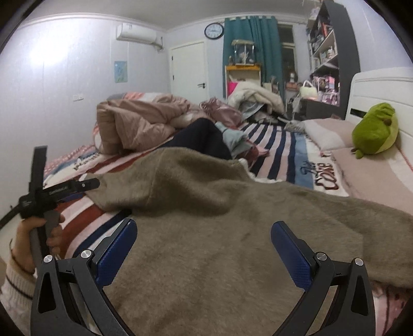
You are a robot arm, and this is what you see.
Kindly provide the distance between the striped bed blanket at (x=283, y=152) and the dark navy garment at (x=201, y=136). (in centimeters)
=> 44.3 cm
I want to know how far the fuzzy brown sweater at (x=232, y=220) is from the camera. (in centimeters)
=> 30.4 cm
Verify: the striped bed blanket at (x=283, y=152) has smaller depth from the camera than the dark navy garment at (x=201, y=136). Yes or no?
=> No
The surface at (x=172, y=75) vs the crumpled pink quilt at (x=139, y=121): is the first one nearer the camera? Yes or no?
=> No
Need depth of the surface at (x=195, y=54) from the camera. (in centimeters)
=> 268.5 cm
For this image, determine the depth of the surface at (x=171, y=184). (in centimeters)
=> 31.8 cm
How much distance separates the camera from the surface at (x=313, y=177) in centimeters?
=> 45.6 cm
